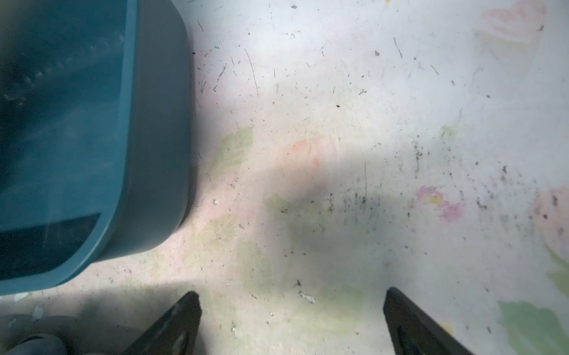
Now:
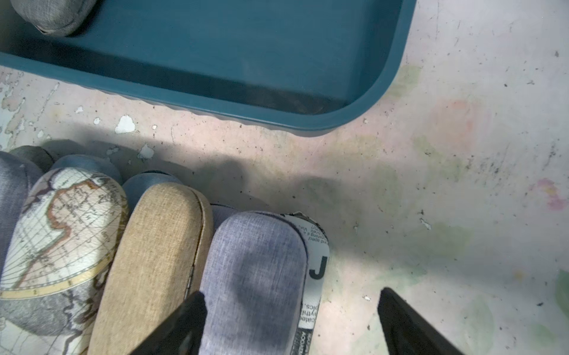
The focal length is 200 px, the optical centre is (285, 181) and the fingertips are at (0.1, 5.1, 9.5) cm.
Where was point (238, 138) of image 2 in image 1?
[109, 267]
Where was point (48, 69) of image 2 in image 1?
out of view
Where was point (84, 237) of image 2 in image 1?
out of view
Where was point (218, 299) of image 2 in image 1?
out of view
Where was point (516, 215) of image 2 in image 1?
[408, 246]
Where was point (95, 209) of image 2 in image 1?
out of view
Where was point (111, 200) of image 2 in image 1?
out of view
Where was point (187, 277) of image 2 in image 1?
out of view
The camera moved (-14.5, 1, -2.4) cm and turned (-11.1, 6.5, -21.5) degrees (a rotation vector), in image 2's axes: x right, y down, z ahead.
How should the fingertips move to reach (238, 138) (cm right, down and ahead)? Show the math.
Match in image 1: (109, 267)
Lens distortion: small
With the camera's turn undone = (109, 267) rotated by (11.1, -6.5, 21.5) degrees = (57, 153)
Parallax in x = 57 − 238 = -181 px
Pixels from centre = 57 − 285 = -228 px
Depth = (focal length × move right − pixels from centre × move ahead) ÷ parallax = (200 × (-14.5) − (-228) × (-2.4)) ÷ (-181) = (-2900 − 547.2) ÷ (-181) = -3447.2 ÷ (-181) = 19.0 cm
Right of the camera ≈ -4.4 cm
Down from the camera ≈ -3.9 cm
Offset = (right, down, depth) − fingertips = (-4.4, -3.9, 19.0) − (0.1, 5.1, 9.5) = (-4.5, -9.0, 9.5) cm
Between the fingers? no
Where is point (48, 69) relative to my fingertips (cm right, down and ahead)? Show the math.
Match in image 1: out of view, so can't triangulate
Estimated depth ≈ 12.7 cm
Right of the camera ≈ -15.1 cm
Down from the camera ≈ -6.7 cm
Offset = (right, down, depth) − fingertips = (-15.1, -6.7, 12.7) − (0.1, 5.1, 9.5) = (-15.2, -11.8, 3.2) cm
Between the fingers? no
